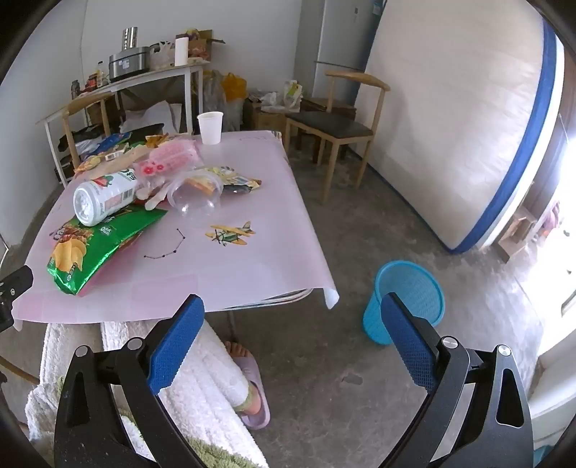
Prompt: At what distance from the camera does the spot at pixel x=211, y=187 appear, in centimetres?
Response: 31.2 centimetres

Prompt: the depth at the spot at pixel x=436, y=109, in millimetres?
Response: 939 millimetres

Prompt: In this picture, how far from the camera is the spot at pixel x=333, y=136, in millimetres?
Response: 932 millimetres

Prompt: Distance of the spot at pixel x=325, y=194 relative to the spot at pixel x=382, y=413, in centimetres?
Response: 103.3 centimetres

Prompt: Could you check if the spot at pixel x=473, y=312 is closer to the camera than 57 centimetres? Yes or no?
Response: no

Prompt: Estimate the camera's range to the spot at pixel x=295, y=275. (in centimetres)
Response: 27.3 centimetres

